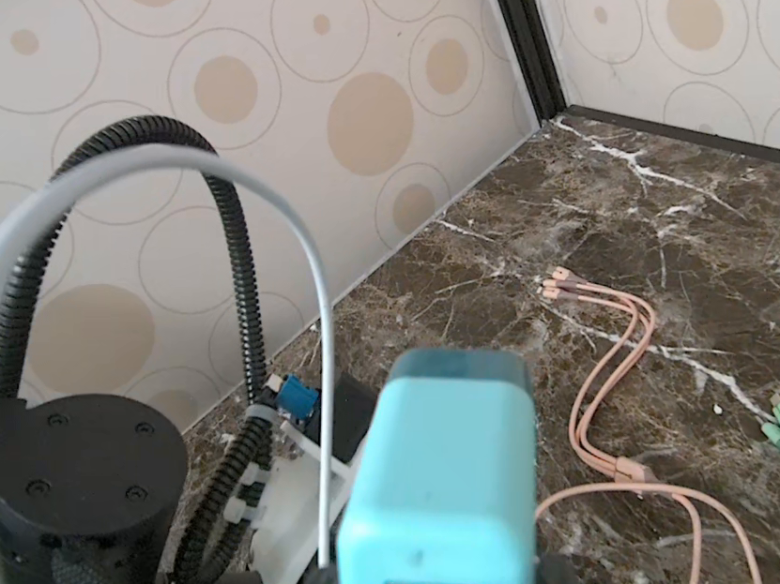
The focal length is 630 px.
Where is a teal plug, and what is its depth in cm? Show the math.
Position in the image: (437, 526)
Edges: (336, 556), (534, 558)
Size in pixels = √((534 − 336)² + (558 − 556)²) = 198 px
Real size ≈ 2.4 cm
Distance = focal length × real size / size in pixels = 630 × 2.4 / 198 = 7.6 cm
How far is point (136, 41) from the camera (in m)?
0.54
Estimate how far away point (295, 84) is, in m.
0.63
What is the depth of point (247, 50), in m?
0.59
